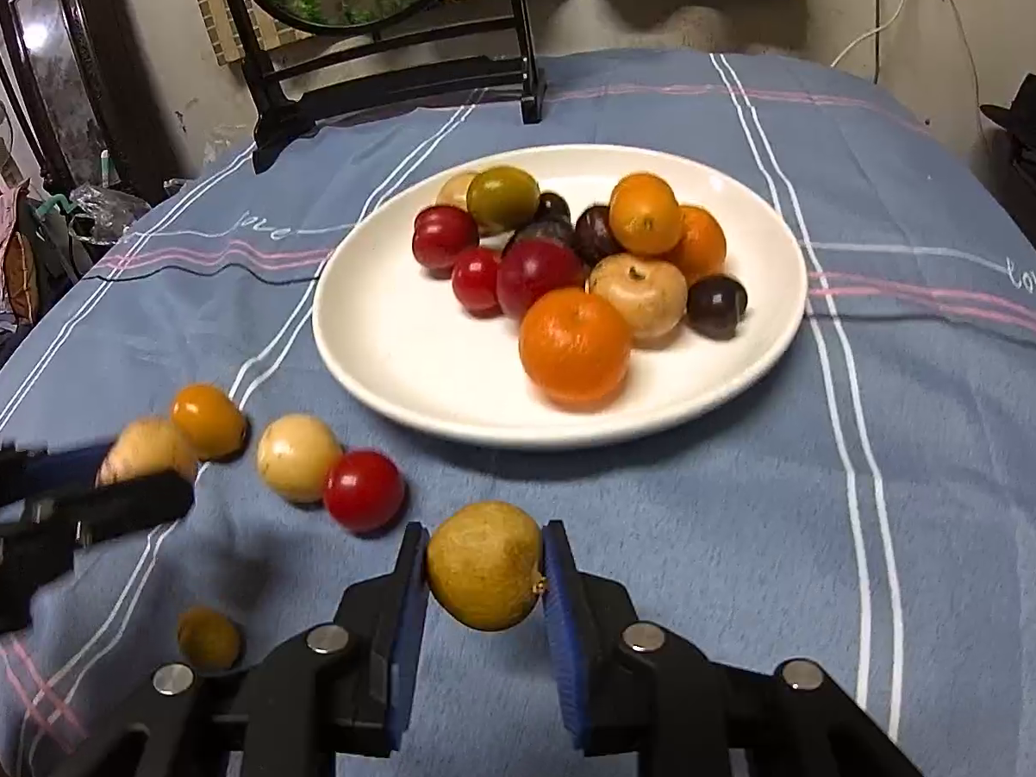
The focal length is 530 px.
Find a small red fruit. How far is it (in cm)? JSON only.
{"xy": [477, 266], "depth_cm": 25.6}
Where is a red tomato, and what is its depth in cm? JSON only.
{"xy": [363, 492], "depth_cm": 19.4}
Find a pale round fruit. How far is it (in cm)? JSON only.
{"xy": [296, 453], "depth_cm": 20.4}
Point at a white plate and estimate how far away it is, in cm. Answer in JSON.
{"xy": [391, 328], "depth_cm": 28.0}
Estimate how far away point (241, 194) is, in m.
0.520
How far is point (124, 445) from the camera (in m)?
0.140
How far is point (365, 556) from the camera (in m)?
0.198
